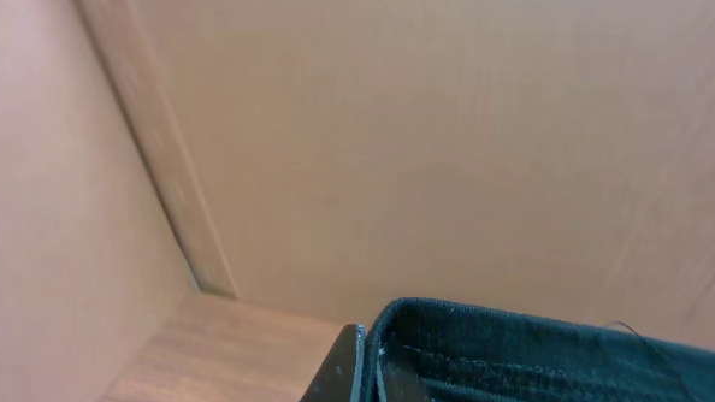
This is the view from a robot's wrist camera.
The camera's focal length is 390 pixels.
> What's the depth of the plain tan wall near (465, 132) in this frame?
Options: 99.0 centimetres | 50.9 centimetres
50.9 centimetres
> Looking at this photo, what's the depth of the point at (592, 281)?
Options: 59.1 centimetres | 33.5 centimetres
59.1 centimetres
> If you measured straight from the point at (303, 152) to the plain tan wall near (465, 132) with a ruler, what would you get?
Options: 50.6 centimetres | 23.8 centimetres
23.8 centimetres
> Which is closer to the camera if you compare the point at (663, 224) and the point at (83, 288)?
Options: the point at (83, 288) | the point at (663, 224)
the point at (663, 224)
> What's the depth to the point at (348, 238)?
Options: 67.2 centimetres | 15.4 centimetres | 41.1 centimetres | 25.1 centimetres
67.2 centimetres
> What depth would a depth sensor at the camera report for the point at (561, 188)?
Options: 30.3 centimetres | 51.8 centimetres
51.8 centimetres
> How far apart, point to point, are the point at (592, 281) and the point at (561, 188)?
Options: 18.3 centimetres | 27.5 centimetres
18.3 centimetres
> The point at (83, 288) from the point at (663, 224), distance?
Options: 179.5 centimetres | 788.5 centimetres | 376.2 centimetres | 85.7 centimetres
85.7 centimetres
